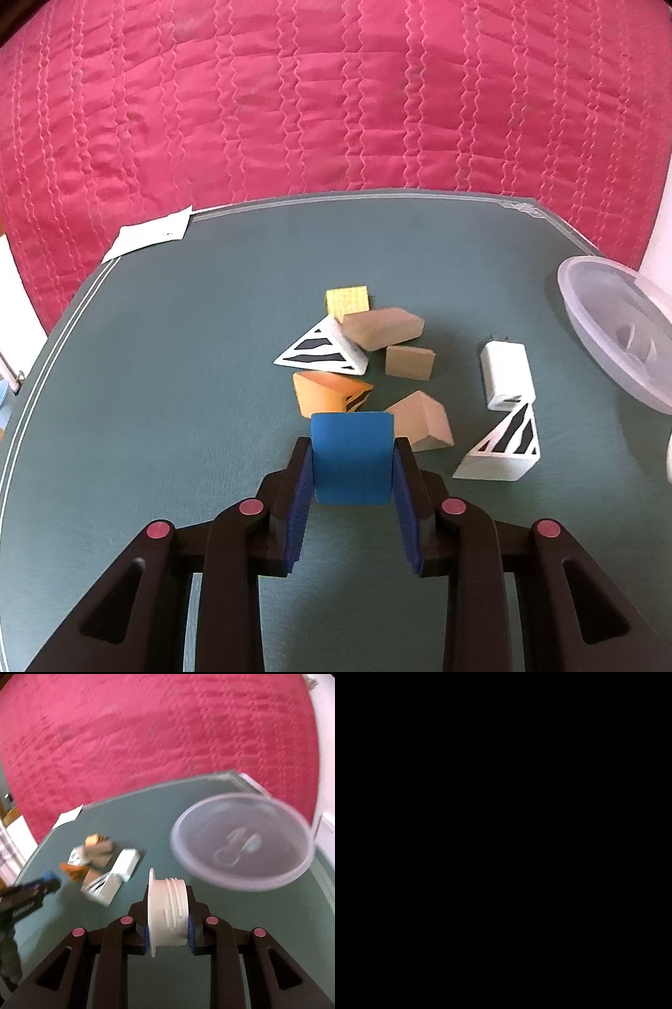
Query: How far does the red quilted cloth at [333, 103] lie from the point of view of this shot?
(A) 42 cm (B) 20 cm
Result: A
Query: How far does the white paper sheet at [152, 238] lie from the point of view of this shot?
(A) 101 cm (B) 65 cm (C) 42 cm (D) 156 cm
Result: C
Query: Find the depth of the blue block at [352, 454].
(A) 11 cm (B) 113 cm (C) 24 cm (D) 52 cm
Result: A
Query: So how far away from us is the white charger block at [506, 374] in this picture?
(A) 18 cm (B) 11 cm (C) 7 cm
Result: A
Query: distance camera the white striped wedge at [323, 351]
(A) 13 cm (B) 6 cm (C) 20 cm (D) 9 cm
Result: C
